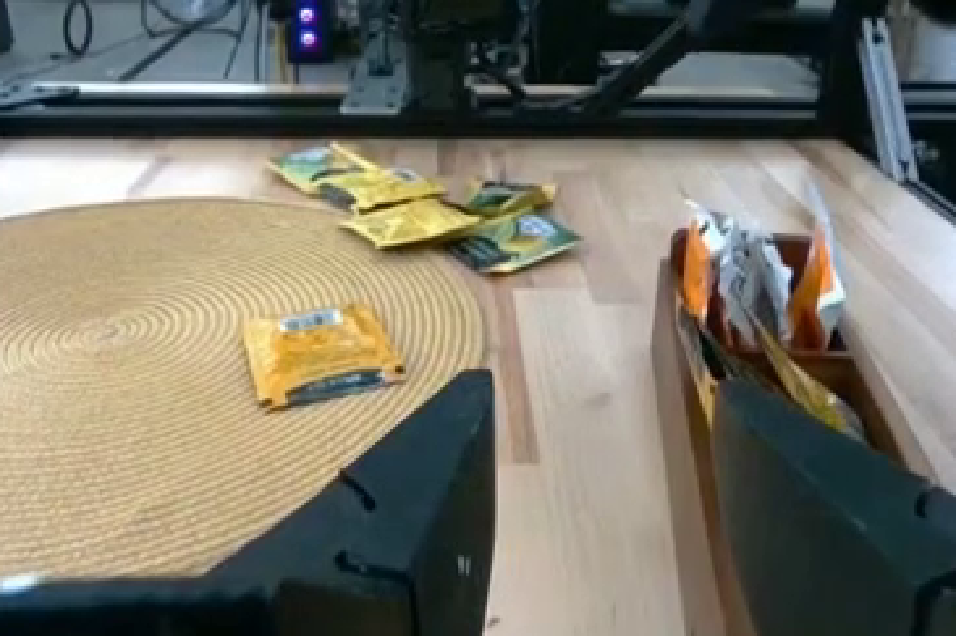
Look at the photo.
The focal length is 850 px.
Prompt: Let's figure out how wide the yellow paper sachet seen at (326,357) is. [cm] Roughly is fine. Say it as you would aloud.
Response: Five centimetres.

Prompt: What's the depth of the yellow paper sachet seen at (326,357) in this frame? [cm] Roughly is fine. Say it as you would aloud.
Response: Thirty-three centimetres.

